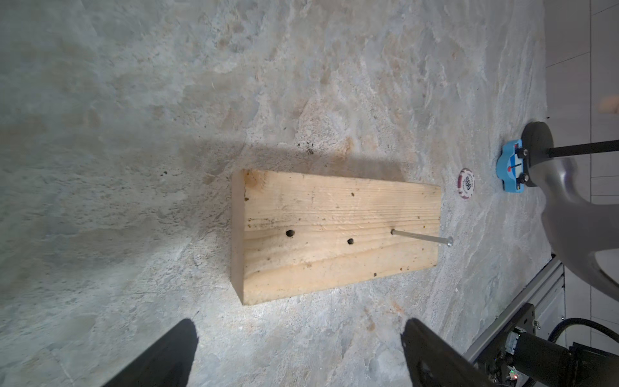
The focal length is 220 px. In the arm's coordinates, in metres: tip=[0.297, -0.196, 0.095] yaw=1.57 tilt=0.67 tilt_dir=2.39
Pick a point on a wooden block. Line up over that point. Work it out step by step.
Wooden block: pixel (340, 214)
Going straight down, the gripper lands at: (266, 289)
Offset right in the image ~ 0.056 m
Offset up in the image ~ 0.043 m
Image right, in the arm's axes = (cos(yaw), sin(yaw)) = (cos(1.57), sin(1.57)) = (0.001, 1.000)
Image up, in the arm's axes = (-sin(yaw), cos(yaw)) = (-1.000, 0.001)
Move = offset right * image right + offset up * image up = 0.056 * (0.001, 1.000) + 0.043 * (-1.000, 0.001) = (-0.043, 0.056) m
New position = tip + move = (0.297, -0.196) + (-0.043, 0.056) = (0.254, -0.140) m
Length of the move = sqrt((-0.043)**2 + 0.056**2) = 0.071 m
Lined up already (within 0.02 m)? 0.071 >= 0.02, so no
